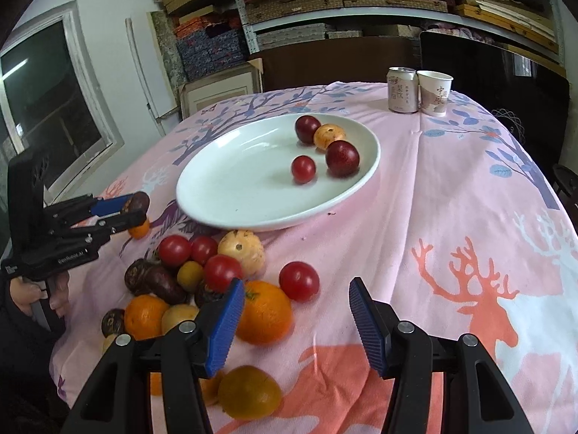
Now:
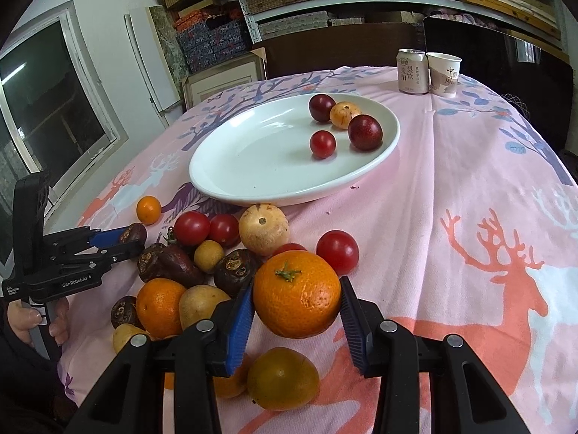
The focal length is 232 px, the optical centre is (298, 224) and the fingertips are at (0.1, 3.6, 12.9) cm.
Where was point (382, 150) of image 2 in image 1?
[360, 177]
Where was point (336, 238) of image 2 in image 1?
[297, 269]
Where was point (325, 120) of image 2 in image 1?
[309, 142]
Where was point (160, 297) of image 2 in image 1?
[146, 312]
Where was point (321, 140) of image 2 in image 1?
[302, 165]
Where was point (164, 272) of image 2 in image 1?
[149, 290]
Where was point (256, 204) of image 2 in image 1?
[234, 231]
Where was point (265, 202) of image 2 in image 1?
[243, 228]
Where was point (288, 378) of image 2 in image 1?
[253, 392]
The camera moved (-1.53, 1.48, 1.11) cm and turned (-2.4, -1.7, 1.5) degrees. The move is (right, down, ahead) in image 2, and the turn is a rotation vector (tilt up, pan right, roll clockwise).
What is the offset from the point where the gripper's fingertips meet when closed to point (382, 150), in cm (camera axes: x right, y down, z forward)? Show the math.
Same point in image 1: (360, 177)
Lens distortion: too large to triangulate
Depth ~ 22.3 cm
Right of the camera ~ 8.8 cm
Down from the camera ~ -7.7 cm
Offset = (right, down, depth) - fingertips = (8.8, -7.7, 22.3) - (0.1, 3.6, 12.9) = (8.7, -11.3, 9.4) cm
Between the fingers? no
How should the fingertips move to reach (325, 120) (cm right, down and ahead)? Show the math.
Same point in image 1: (309, 142)
Lens distortion: too large to triangulate
Depth ~ 30.3 cm
Right of the camera ~ 3.8 cm
Down from the camera ~ -14.7 cm
Offset = (right, down, depth) - fingertips = (3.8, -14.7, 30.3) - (0.1, 3.6, 12.9) = (3.7, -18.3, 17.4) cm
Between the fingers? no
